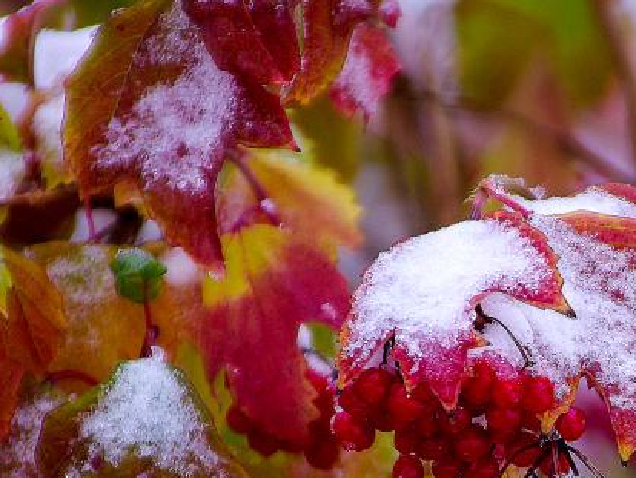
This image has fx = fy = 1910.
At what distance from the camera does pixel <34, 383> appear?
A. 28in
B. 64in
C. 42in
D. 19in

D.

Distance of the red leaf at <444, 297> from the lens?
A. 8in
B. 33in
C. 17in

C.

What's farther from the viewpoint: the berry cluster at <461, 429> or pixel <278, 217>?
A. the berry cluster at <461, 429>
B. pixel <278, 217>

B.

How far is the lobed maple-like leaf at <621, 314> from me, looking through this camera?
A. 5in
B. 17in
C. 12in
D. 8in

B.

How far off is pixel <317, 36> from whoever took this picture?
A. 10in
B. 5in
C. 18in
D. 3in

C.

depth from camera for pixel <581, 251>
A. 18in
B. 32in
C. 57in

A.

